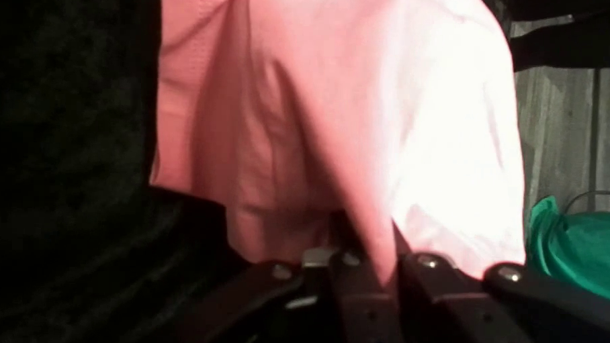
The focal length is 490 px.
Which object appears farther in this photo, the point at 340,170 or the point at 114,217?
the point at 114,217

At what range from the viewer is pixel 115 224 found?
182mm

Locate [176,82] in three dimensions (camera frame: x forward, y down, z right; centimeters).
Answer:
(19.2, -3.5, -5.1)

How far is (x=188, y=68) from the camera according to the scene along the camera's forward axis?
18.9cm

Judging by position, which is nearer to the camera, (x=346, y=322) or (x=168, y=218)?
(x=346, y=322)

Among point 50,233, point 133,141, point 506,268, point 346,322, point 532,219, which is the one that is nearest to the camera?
point 346,322

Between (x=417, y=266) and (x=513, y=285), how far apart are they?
0.02 meters

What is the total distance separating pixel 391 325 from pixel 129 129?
0.13m

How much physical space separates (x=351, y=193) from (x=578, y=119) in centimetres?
331.5

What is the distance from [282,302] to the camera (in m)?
0.11

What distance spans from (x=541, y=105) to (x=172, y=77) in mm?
2878

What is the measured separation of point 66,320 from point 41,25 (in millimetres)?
105

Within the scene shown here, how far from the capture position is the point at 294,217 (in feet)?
0.53

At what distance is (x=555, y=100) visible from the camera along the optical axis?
2.84 m

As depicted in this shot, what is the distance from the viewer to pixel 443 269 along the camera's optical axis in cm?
12.7

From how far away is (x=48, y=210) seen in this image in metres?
0.17

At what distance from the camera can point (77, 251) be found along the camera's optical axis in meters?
0.17

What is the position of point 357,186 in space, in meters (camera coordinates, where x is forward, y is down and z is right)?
(0.141, 0.004, 0.015)

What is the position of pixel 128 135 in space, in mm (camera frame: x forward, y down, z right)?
(186, -14, -68)

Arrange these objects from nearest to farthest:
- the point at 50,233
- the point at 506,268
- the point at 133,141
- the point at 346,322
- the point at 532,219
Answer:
the point at 346,322 < the point at 506,268 < the point at 50,233 < the point at 133,141 < the point at 532,219

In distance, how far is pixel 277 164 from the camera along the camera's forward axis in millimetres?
157

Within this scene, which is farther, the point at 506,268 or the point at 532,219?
the point at 532,219

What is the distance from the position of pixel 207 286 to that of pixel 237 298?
10.5 centimetres
